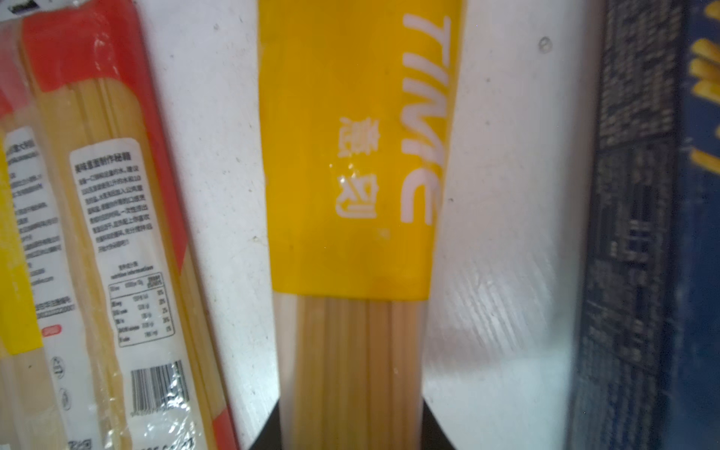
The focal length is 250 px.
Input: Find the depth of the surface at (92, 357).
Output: 5.0 inches
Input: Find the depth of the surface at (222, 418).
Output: 5.3 inches
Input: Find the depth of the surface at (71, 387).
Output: 5.0 inches
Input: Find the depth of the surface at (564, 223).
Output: 4.1 inches
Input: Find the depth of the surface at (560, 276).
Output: 4.2 inches
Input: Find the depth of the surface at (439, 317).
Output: 4.6 inches
